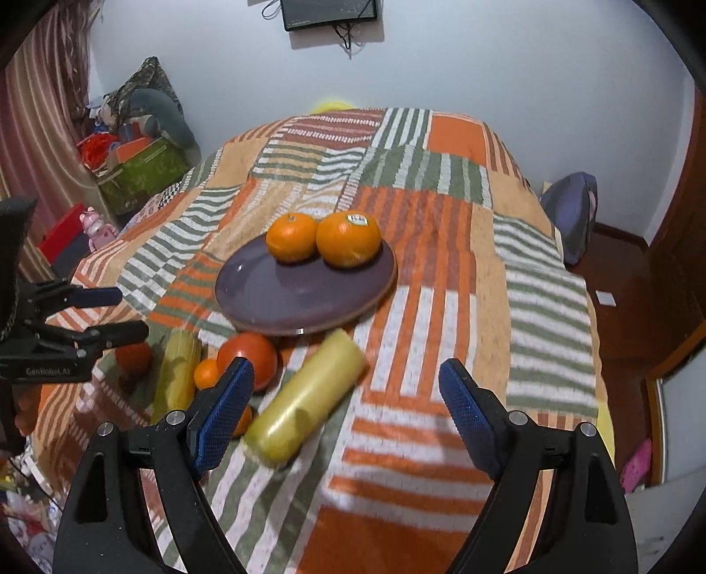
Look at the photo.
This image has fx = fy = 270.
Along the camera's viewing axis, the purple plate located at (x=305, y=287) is 280 mm out.
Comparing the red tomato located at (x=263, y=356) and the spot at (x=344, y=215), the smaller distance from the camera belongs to the red tomato located at (x=263, y=356).
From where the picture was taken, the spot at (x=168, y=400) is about 175 mm away.
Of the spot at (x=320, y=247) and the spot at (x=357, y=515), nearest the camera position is the spot at (x=357, y=515).
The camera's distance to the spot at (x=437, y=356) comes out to 207 mm.
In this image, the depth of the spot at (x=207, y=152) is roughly 1347 mm.
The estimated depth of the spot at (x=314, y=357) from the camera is 194 mm.
